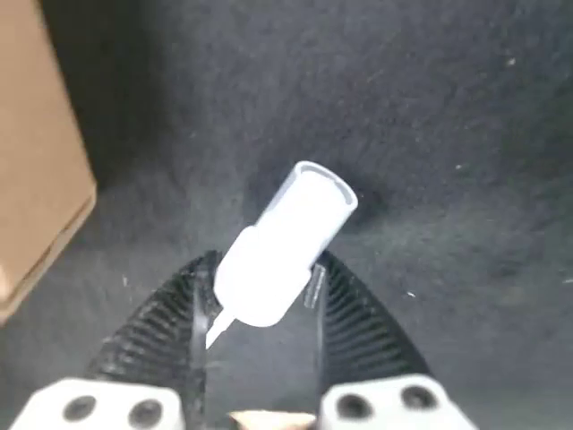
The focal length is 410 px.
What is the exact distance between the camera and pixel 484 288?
0.140 m

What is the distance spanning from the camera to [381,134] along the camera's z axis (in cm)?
11.1

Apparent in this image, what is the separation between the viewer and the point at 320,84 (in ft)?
0.343

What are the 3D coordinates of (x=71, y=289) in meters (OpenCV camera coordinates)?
(-0.079, 0.030, 0.154)

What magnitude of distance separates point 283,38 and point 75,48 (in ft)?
0.174

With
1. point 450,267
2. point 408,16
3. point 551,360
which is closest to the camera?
point 408,16

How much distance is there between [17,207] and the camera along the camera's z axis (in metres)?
0.087

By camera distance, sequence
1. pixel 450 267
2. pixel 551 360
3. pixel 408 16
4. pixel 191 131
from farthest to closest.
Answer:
1. pixel 551 360
2. pixel 450 267
3. pixel 191 131
4. pixel 408 16

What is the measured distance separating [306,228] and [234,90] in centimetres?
4.1

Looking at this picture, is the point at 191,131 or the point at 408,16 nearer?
the point at 408,16

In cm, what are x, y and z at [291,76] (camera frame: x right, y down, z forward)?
(0.3, -3.4, 10.4)

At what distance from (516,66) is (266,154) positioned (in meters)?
0.067

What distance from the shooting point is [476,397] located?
0.175 meters

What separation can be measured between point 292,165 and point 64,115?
6.2cm

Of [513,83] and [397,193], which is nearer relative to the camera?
[513,83]

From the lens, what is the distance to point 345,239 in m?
0.133

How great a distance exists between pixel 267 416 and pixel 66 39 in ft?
0.577

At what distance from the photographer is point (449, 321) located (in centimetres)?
15.0

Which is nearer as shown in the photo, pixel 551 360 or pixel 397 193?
pixel 397 193

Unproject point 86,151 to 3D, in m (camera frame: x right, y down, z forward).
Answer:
(-0.057, -0.017, 0.120)

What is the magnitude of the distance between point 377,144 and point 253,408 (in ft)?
0.468

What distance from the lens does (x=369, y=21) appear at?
0.096 meters

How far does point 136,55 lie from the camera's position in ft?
0.340
